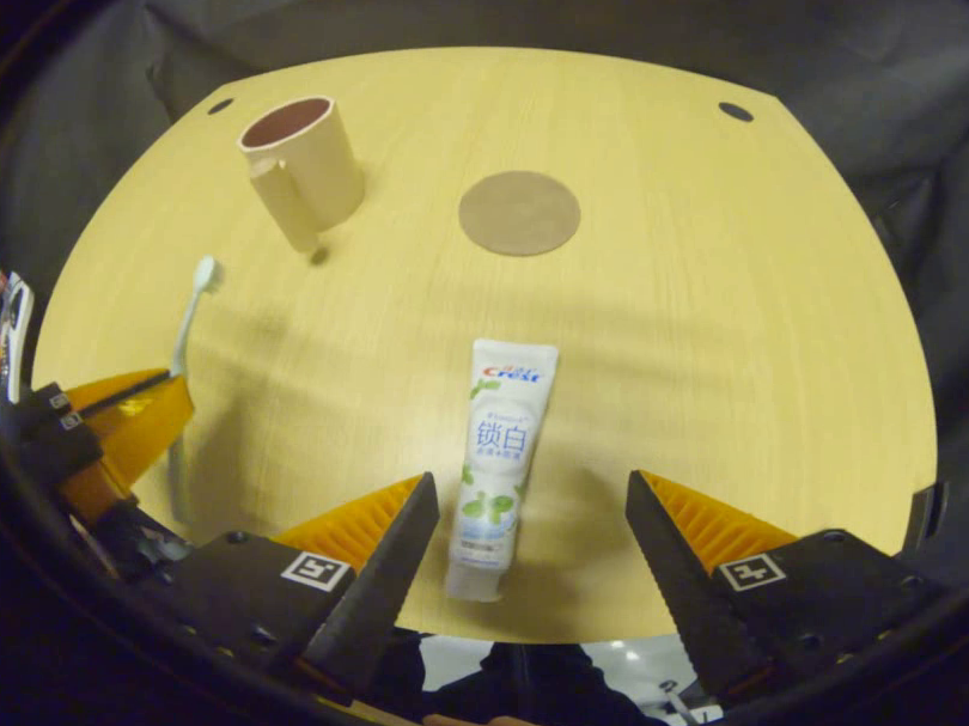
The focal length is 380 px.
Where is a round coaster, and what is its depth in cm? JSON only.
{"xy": [518, 209], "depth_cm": 28.8}
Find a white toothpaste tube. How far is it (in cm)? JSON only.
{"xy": [513, 365], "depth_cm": 21.0}
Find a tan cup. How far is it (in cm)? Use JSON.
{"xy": [305, 174], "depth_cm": 21.1}
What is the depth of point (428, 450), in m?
0.195
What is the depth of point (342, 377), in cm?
21.3
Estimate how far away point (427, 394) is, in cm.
21.1
